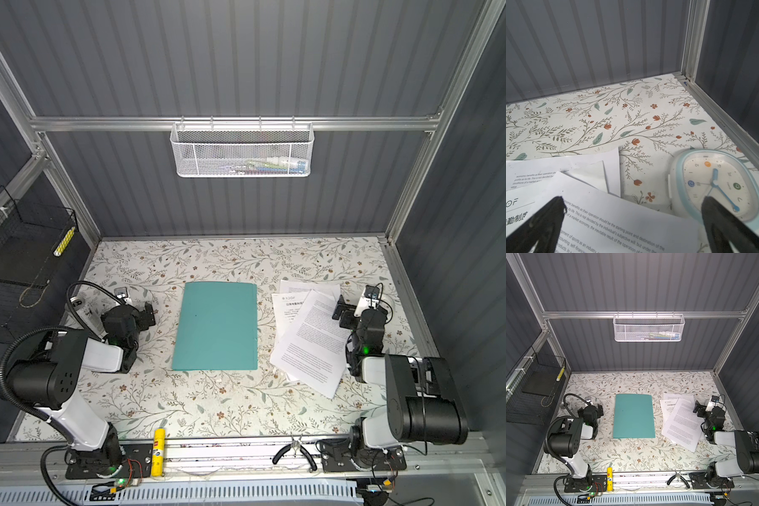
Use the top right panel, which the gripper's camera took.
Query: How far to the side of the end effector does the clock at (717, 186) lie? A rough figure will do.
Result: Something like 99 mm to the right.
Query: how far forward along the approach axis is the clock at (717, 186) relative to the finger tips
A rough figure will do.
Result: Roughly 55 mm.
